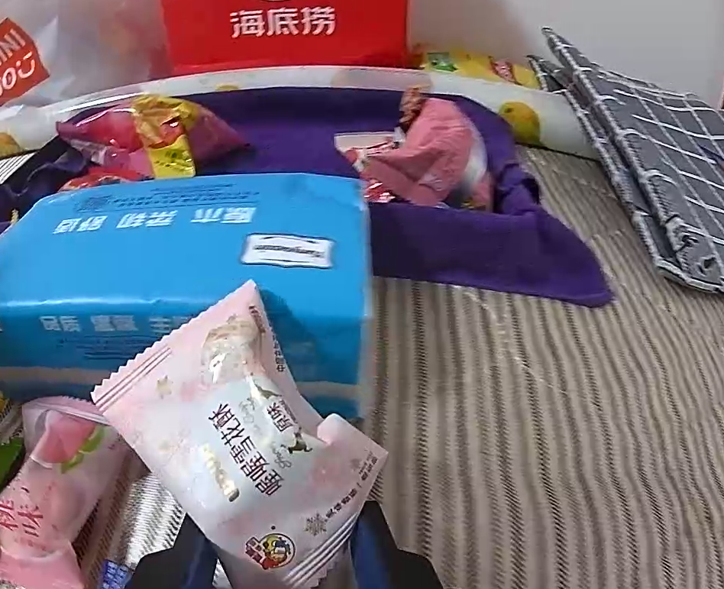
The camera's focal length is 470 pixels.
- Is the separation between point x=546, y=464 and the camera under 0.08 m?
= No
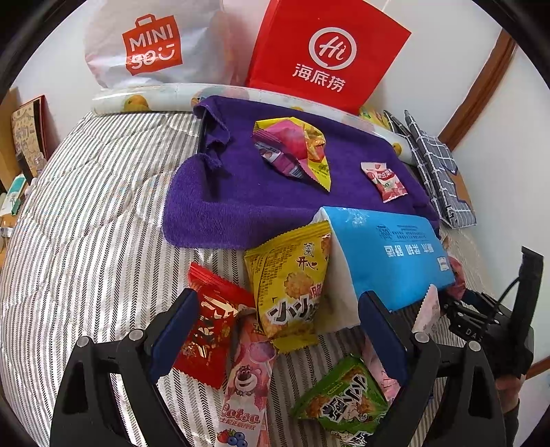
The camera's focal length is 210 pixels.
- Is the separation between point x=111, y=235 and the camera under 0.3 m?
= Yes
